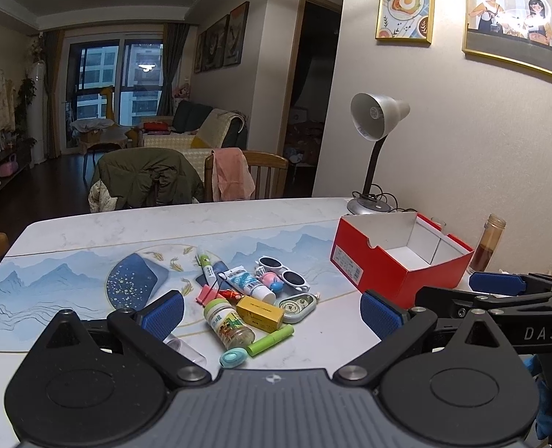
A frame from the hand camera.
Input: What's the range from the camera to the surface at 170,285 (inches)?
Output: Approximately 18.6 inches.
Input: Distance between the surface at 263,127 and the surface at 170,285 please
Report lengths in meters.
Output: I'd say 2.114 meters.
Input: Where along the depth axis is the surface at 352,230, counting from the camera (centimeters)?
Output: The camera is 54.9 centimeters from the surface at 352,230.
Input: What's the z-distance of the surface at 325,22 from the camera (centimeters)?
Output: 259.2 centimeters, roughly.
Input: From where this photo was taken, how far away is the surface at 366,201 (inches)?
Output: I'd say 36.9 inches.
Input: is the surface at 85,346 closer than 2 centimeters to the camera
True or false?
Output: false
